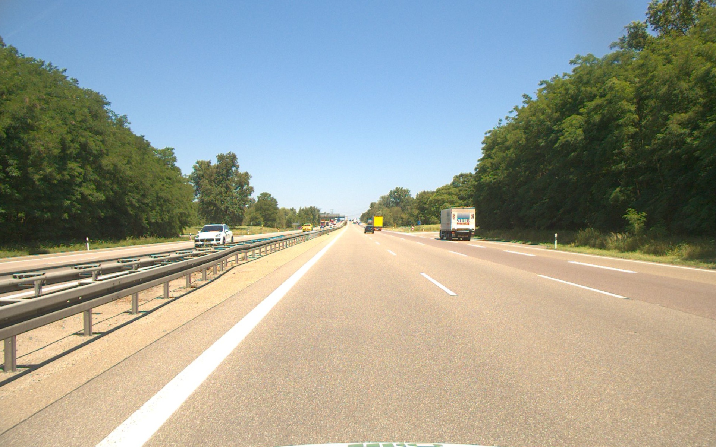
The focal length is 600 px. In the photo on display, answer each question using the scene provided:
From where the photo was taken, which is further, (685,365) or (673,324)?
(673,324)

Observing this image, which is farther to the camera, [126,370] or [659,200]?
[659,200]

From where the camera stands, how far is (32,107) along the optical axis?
4325 centimetres

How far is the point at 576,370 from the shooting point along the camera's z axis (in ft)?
21.4

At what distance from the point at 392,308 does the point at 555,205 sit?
60.5 metres

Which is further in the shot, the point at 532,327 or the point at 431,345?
the point at 532,327

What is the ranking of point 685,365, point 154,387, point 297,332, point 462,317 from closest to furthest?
1. point 154,387
2. point 685,365
3. point 297,332
4. point 462,317

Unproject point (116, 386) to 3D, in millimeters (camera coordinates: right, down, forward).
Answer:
(-2324, 1496, 5653)

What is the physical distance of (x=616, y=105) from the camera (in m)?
46.5

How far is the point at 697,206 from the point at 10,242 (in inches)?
2133

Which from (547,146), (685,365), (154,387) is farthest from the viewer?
(547,146)

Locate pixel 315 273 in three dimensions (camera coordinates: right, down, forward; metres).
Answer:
(-1.51, 1.60, 18.81)

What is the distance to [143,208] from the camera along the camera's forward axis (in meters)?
79.4

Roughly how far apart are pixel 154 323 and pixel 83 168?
53167mm

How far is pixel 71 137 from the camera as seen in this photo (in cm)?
5357

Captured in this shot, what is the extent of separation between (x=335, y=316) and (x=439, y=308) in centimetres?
215

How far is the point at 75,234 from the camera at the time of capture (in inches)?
2601

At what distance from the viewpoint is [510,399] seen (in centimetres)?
541

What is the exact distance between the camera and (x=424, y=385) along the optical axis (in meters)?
5.83

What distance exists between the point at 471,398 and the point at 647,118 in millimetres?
39664

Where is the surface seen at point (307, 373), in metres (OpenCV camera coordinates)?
(-0.59, 1.50, 6.20)

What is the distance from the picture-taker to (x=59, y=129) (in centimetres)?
4892

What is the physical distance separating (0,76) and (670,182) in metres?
45.1
